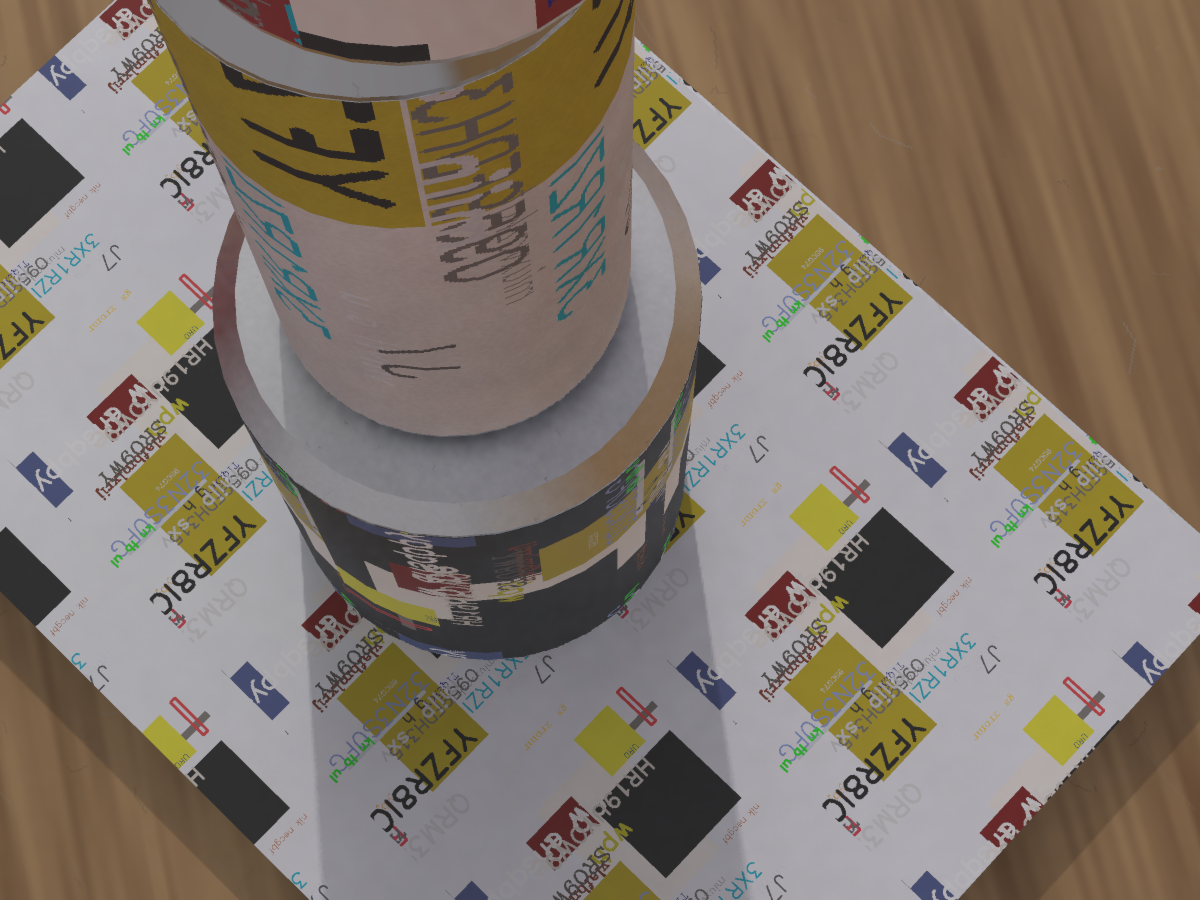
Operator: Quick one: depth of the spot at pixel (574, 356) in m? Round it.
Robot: About 0.36 m from the camera.
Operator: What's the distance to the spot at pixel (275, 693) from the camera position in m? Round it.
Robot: Its depth is about 0.48 m.
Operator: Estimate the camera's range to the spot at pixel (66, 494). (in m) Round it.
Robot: Approximately 0.49 m.
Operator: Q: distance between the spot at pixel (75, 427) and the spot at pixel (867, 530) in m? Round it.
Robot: It comes to 0.15 m.
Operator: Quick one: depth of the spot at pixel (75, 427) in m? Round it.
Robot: About 0.49 m from the camera.
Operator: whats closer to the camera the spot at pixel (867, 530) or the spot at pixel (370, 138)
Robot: The closer one is the spot at pixel (370, 138).
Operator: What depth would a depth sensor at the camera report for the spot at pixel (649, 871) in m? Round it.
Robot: About 0.47 m.
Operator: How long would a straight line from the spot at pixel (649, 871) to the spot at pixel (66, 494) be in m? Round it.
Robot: About 0.13 m, straight-line.
